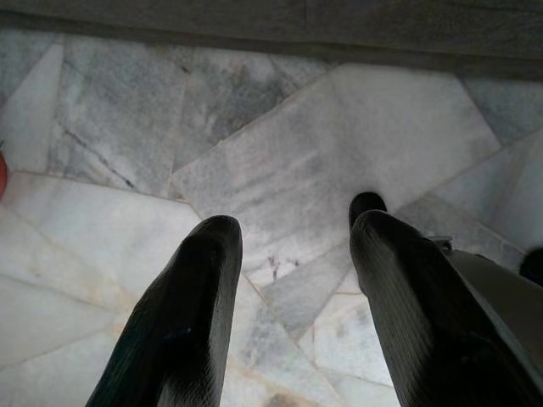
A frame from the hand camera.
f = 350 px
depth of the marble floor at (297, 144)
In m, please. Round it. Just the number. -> 0.68
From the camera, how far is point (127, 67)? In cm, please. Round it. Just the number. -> 74
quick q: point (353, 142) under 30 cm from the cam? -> no
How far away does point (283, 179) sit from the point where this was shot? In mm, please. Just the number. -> 687
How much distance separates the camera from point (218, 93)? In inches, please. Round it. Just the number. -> 28
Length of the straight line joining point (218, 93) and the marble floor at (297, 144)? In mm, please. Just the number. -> 194
